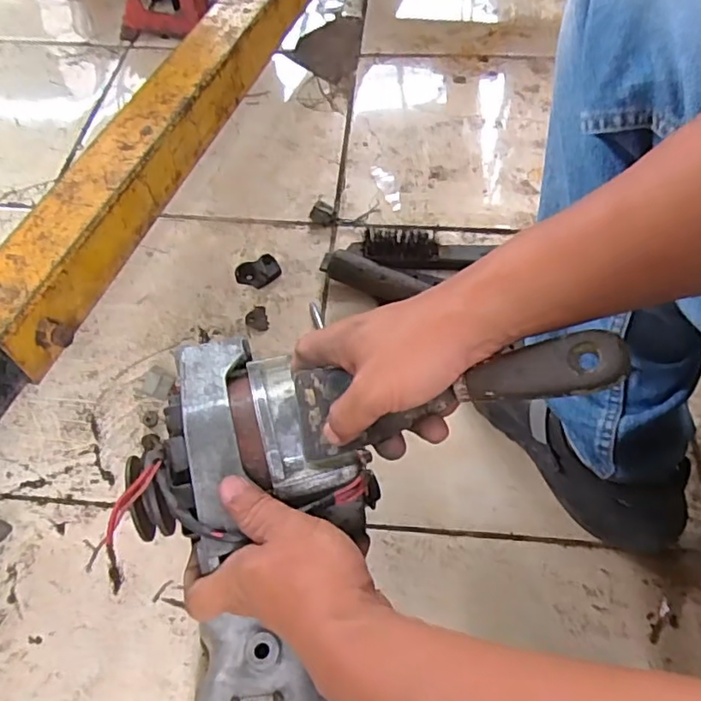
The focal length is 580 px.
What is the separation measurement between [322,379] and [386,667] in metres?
0.179

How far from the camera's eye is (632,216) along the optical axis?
26.1 cm

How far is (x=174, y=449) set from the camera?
374mm

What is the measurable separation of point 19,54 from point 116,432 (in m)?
0.771

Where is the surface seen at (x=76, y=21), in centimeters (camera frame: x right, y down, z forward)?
(-50.1, -60.2, 105.6)

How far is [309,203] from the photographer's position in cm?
80.4

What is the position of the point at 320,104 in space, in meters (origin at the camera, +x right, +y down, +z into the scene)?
(-0.048, -0.395, 0.928)

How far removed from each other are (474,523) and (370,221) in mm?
421

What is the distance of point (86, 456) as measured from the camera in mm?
602

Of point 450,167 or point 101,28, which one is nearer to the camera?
point 450,167

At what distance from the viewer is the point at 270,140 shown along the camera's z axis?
2.876 feet

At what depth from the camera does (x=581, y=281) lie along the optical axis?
0.913ft

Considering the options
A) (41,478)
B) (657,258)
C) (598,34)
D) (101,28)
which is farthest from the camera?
(101,28)

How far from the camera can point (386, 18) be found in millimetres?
1078

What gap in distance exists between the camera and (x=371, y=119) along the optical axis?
35.55 inches

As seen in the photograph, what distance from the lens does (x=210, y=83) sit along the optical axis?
68.6cm

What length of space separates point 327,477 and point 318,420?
0.037m

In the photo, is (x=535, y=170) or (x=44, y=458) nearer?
(x=44, y=458)

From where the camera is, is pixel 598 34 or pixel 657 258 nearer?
pixel 657 258

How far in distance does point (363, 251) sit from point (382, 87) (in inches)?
14.87

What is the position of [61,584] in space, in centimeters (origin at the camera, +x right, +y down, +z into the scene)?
(-26.7, 21.6, 53.3)

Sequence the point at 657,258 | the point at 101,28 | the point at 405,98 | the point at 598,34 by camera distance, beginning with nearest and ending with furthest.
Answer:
the point at 657,258 → the point at 598,34 → the point at 405,98 → the point at 101,28

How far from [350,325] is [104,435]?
0.402 metres
